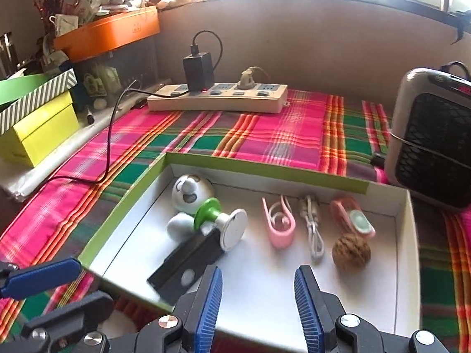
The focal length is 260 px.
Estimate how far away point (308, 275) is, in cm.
10.9
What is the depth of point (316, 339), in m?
0.074
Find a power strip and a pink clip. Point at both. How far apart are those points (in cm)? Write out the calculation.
Power strip: at (265, 97), depth ≈ 36.5 cm
Pink clip: at (279, 217), depth ≈ 20.9 cm
Difference across the image ≈ 17.7 cm
Depth difference = 36.5 − 20.9 = 15.6 cm
Total distance = √(difference across the image² + depth difference²) = √(17.7² + 15.6²) = 23.6 cm
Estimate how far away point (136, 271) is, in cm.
19.2
